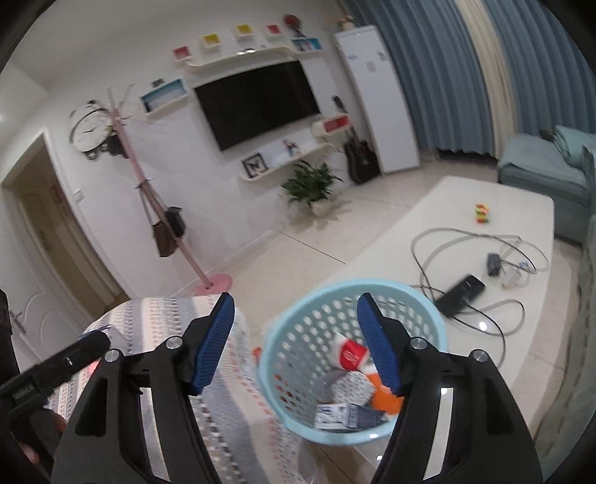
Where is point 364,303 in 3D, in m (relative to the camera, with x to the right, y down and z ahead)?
(0.033, 0.031, 0.110)

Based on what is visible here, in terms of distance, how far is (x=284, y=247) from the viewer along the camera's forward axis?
1.944 meters

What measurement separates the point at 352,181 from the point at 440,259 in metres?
1.999

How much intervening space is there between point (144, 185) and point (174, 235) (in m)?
0.420

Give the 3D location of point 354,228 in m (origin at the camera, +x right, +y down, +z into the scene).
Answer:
(0.445, -0.111, 1.782)

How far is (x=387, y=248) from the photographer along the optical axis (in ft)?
2.702

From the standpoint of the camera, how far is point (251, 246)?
210.1cm

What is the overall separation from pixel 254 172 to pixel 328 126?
87.7cm

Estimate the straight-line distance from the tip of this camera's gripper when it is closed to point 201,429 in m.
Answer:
0.189

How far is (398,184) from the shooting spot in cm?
216.1

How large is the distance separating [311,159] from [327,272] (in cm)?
124.4

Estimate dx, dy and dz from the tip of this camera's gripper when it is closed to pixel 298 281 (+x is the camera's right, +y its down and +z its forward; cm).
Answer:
(-0.4, 22.2, 137.6)

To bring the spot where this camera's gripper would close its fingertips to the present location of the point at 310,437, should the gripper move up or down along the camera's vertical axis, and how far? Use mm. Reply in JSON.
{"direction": "down", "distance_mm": 183}

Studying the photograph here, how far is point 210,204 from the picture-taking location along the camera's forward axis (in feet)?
5.930

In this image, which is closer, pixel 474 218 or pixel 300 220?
pixel 474 218

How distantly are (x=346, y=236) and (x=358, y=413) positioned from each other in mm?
1547

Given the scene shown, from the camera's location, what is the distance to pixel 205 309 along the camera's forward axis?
35.4cm

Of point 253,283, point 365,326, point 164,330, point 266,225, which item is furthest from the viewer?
point 266,225

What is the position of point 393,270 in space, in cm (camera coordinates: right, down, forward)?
(31.8, 9.3, 72.2)

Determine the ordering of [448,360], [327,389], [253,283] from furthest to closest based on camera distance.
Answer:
[253,283] → [327,389] → [448,360]

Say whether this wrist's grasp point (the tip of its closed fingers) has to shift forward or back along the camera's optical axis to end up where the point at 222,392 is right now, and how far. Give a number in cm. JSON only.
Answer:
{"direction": "forward", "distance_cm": 8.0}

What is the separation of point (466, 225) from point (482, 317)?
44.1cm

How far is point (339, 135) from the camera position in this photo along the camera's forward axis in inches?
89.54

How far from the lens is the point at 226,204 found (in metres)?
1.882

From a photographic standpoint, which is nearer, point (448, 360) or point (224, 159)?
point (448, 360)

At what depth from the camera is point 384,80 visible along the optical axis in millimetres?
1820
